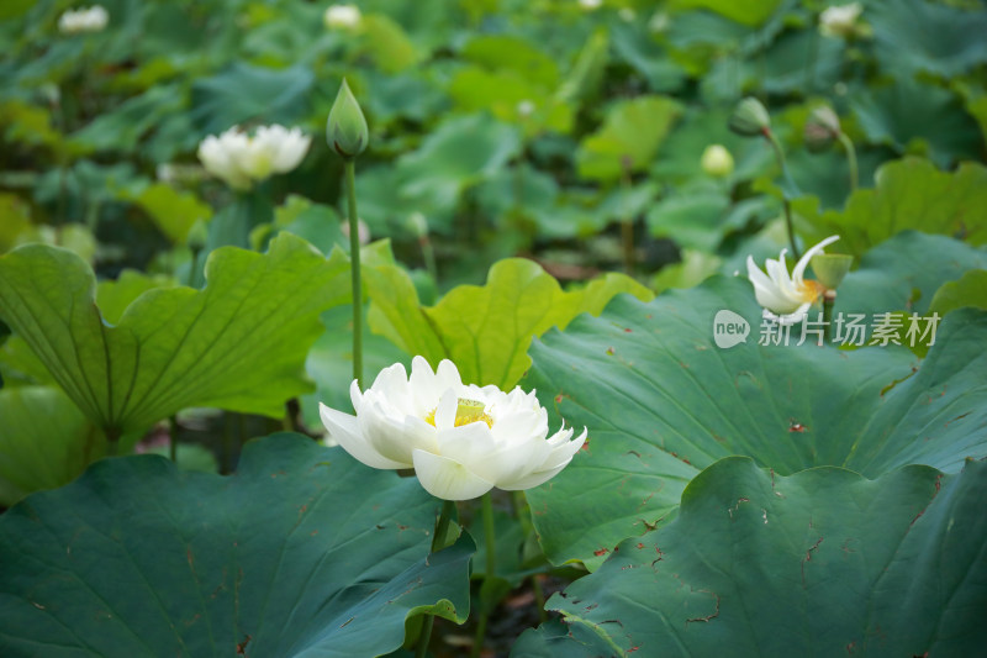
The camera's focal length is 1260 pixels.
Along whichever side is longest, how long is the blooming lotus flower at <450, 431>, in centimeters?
19.1
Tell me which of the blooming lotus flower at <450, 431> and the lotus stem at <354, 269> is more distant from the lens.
lotus stem
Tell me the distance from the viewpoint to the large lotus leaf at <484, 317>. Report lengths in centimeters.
131.8
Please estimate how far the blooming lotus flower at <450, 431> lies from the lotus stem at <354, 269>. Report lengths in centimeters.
30.1
